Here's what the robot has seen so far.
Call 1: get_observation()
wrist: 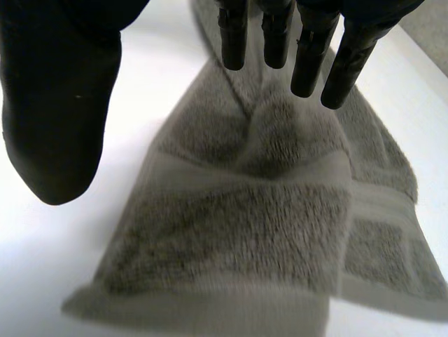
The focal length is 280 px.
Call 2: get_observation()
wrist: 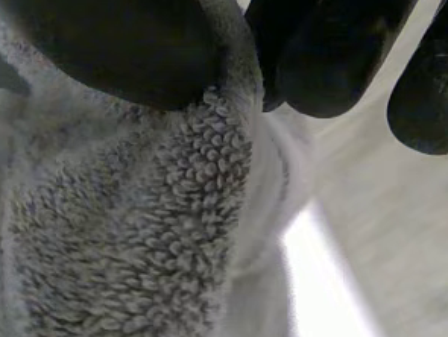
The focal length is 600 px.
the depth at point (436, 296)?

Approx. 53.6 cm.

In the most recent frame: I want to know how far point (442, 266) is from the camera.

Approx. 53.6 cm.

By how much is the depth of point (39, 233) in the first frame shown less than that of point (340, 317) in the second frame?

34.1 cm.

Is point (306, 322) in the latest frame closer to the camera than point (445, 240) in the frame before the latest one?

No.

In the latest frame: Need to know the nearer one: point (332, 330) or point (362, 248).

Point (332, 330).

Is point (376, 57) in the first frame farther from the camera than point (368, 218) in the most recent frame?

No.

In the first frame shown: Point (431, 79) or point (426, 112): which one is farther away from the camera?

Point (431, 79).

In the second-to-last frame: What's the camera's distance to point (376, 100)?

Approx. 39.7 cm.

